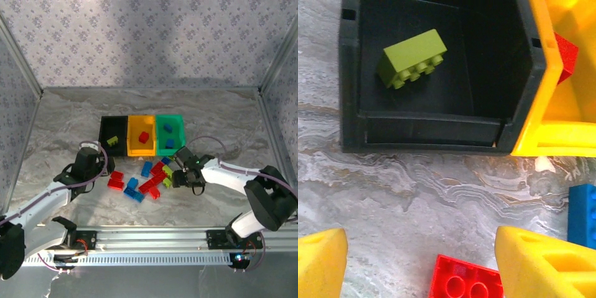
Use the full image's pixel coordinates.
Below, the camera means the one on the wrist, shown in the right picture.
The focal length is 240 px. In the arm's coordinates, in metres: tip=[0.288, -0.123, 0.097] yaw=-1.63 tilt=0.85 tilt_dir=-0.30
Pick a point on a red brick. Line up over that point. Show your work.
Red brick: at (468, 280)
Where the gripper would land: (388, 242)
Error right in the picture ≈ 0.049 m
Error up in the picture ≈ -0.023 m
Picture right, in the arm's axes = (cos(yaw), sin(yaw)) = (cos(-1.63), sin(-1.63)) = (-0.059, -0.998)
Picture up, in the arm's axes = (-sin(yaw), cos(yaw)) = (0.998, -0.059)
Move = error right × picture right + error up × picture up = 0.049 × (-0.059, -0.998) + (-0.023) × (0.998, -0.059) = (-0.026, -0.048) m
Target = tip + move = (0.288, -0.123) + (-0.026, -0.048) = (0.262, -0.171) m
Length of the move = √((-0.026)² + (-0.048)²) = 0.055 m
Lined up already (within 0.02 m)? 0.055 ≥ 0.02, so no
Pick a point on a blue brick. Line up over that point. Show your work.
Blue brick: at (590, 214)
Where the gripper would land: (388, 242)
Error right in the picture ≈ 0.159 m
Error up in the picture ≈ 0.020 m
Picture right, in the arm's axes = (cos(yaw), sin(yaw)) = (cos(-1.63), sin(-1.63)) = (-0.059, -0.998)
Picture up, in the arm's axes = (-sin(yaw), cos(yaw)) = (0.998, -0.059)
Move = error right × picture right + error up × picture up = 0.159 × (-0.059, -0.998) + 0.020 × (0.998, -0.059) = (0.011, -0.160) m
Target = tip + move = (0.288, -0.123) + (0.011, -0.160) = (0.299, -0.283) m
Length of the move = √(0.011² + (-0.160)²) = 0.160 m
Lined up already (within 0.02 m)? 0.160 ≥ 0.02, so no
